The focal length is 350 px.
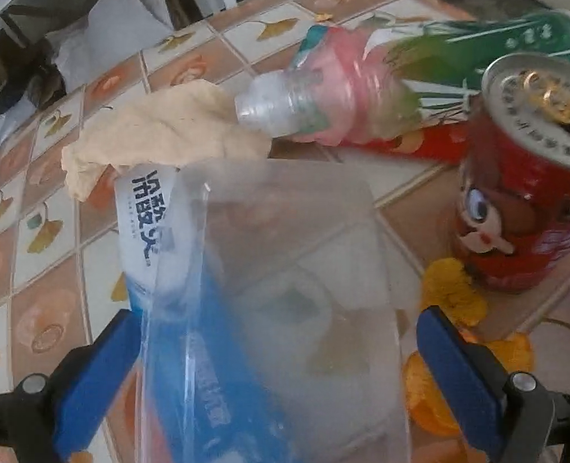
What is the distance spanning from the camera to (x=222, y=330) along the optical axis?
0.443 feet

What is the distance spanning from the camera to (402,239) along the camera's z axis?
17.0 cm

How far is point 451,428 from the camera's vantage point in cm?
10.9

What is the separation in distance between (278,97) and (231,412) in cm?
15.7

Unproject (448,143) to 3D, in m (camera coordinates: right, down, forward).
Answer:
(0.098, -0.052, 0.188)

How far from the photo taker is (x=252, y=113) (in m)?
0.190

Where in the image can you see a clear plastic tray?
(279,336)

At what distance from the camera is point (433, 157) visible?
0.614ft

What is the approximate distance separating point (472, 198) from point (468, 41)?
94mm

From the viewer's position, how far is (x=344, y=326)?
6.16 inches

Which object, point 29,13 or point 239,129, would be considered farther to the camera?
point 29,13

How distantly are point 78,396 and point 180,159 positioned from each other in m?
0.136

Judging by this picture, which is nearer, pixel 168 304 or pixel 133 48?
pixel 168 304

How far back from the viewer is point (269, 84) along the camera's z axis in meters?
0.182

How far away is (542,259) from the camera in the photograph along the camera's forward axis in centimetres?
10.5

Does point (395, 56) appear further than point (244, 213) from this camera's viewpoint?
No

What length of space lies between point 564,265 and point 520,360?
6.7cm

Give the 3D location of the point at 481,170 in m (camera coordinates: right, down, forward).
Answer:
(0.066, -0.020, 0.101)

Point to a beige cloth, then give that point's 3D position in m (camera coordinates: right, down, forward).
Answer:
(166, 128), at (-0.066, -0.057, 0.178)
